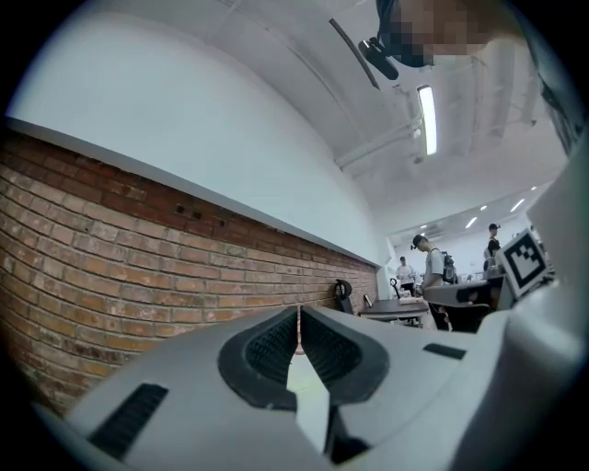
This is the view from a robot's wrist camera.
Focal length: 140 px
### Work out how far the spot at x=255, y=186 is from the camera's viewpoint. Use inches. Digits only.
24.8

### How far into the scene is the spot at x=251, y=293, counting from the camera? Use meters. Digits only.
0.615

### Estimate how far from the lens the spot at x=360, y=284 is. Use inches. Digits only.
68.2

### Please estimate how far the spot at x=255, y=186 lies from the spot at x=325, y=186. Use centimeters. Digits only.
86.0

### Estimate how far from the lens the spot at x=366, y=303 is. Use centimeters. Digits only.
173.2

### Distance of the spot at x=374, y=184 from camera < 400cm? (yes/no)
yes

